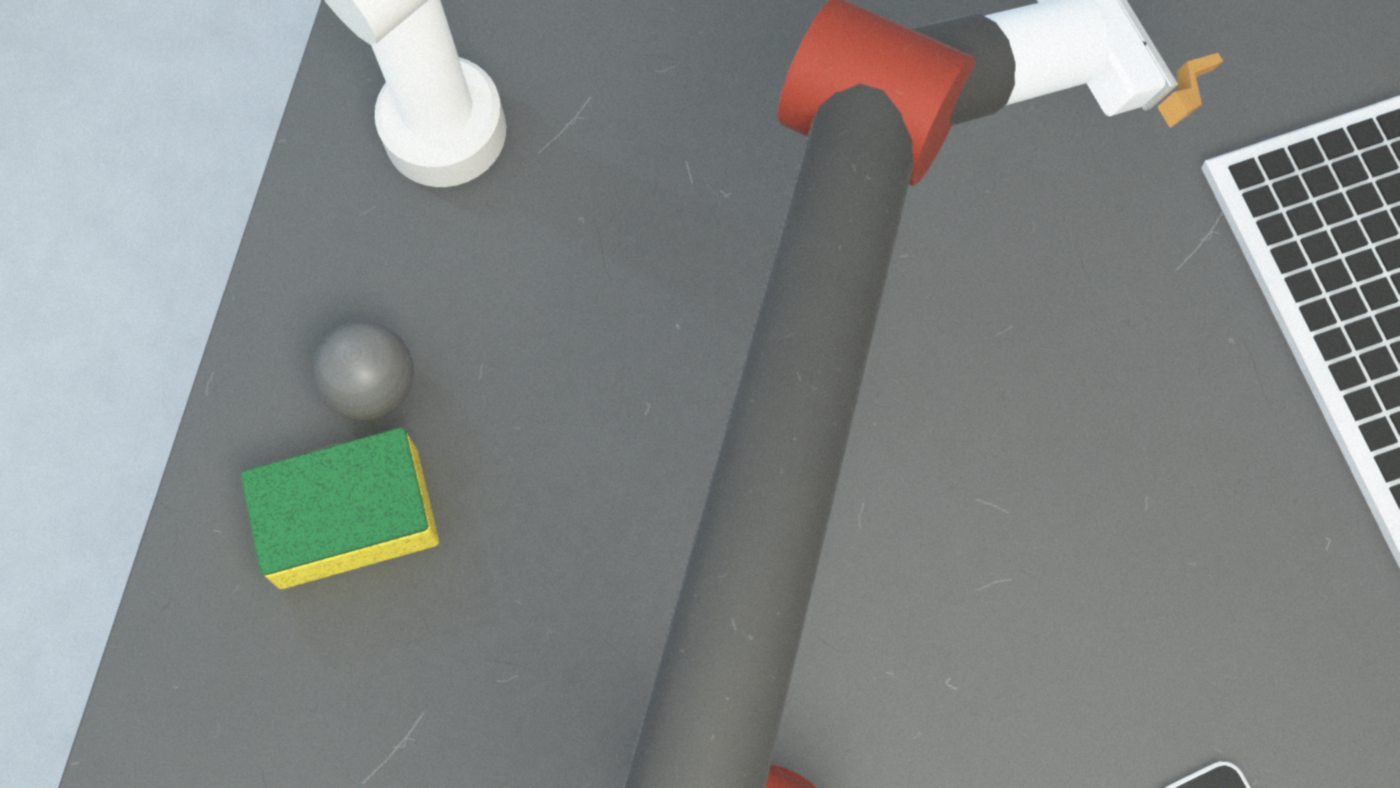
Compare point column 698, row 205 with point column 23, row 538: which one is closer to the camera? Return JSON. Answer: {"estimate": "point column 698, row 205"}
Compare the sponge located at column 339, row 508 with point column 687, row 778: which one is closer to the camera? Return JSON. Answer: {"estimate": "point column 687, row 778"}
Compare point column 820, row 183 with point column 465, row 69: which one is closer to the camera? Return JSON. Answer: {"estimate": "point column 820, row 183"}
Guess how far point column 505, row 413 is from the lens. Report lengths in centimetres. Return JSON. Answer: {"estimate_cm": 102.8}
If I'm looking through this camera, how far away is point column 352, row 38 (centimetres)? Return JSON. Answer: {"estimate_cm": 111.6}
